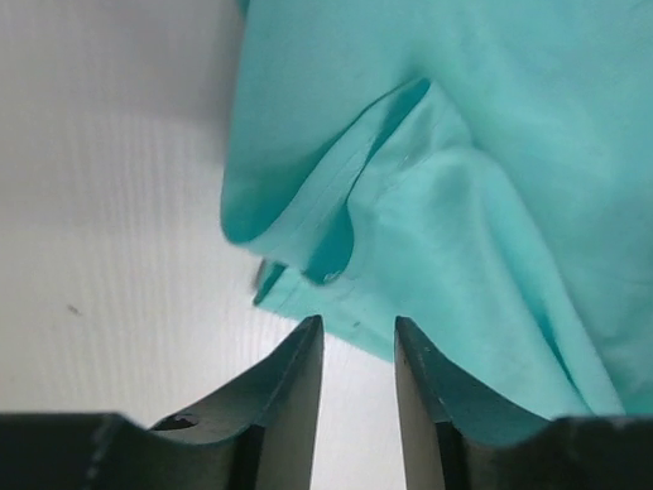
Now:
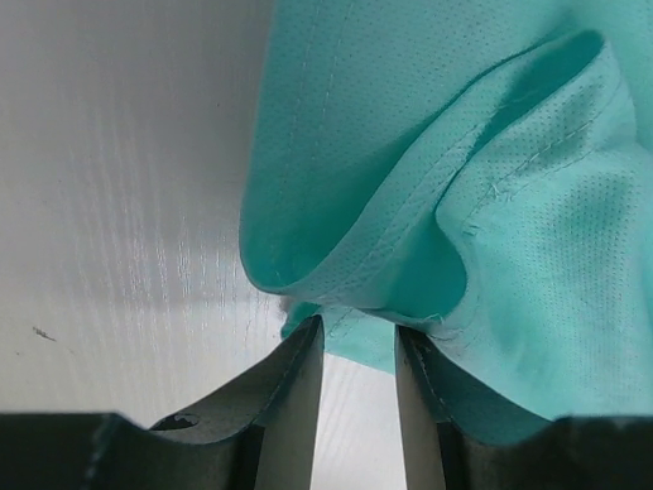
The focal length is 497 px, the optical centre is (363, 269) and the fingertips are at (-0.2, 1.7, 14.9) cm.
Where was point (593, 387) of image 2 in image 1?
[487, 337]
